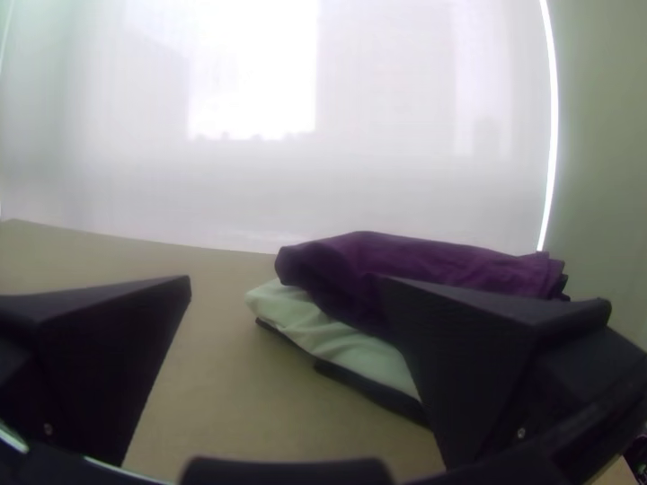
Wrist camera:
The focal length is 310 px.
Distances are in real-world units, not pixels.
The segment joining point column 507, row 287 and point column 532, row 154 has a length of 59.7 cm.
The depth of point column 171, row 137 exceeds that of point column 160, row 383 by 39.5 cm.
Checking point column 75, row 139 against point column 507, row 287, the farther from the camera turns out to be point column 75, row 139.
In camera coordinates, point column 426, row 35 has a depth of 54.8 cm.
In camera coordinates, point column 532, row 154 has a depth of 62.0 cm.
